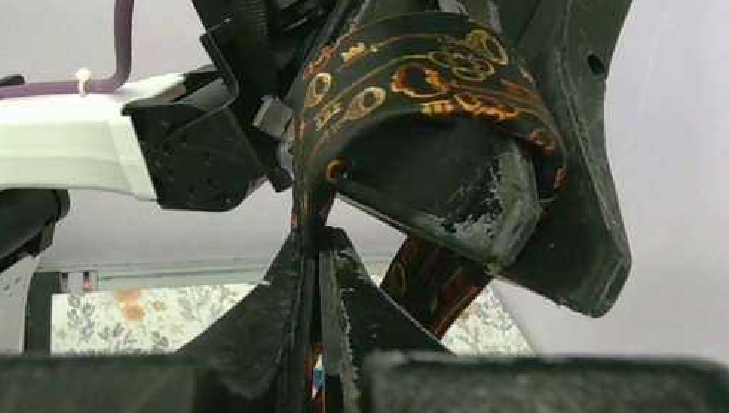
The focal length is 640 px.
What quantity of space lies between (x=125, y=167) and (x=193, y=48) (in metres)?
0.51

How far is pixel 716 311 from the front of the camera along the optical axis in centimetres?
76.7

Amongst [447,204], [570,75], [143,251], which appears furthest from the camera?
[143,251]

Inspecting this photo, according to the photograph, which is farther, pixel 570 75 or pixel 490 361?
pixel 570 75

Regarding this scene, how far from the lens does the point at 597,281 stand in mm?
122

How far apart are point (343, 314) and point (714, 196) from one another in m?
0.78

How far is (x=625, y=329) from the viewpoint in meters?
0.89

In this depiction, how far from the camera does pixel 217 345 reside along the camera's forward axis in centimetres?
8.0

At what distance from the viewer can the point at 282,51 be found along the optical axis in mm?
265

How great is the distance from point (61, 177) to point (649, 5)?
74.1 cm

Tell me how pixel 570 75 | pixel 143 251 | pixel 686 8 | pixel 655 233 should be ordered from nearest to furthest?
pixel 570 75 < pixel 686 8 < pixel 655 233 < pixel 143 251

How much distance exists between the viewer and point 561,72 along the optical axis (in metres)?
0.17

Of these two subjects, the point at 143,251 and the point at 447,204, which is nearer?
the point at 447,204

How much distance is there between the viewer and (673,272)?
81.4 cm

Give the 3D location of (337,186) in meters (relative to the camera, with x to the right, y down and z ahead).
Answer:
(-0.006, -0.004, 0.131)

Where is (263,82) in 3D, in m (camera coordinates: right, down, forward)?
(-0.044, -0.054, 0.272)

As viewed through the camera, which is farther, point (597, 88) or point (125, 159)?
point (125, 159)

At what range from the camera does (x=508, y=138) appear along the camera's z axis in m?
0.12

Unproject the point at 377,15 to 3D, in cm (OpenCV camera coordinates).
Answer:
(0.3, -5.0, 16.6)

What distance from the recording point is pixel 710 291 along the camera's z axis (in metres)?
0.77

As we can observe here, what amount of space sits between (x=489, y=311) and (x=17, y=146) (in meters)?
0.86

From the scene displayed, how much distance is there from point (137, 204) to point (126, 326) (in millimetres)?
180

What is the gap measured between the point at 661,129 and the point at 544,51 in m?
0.72
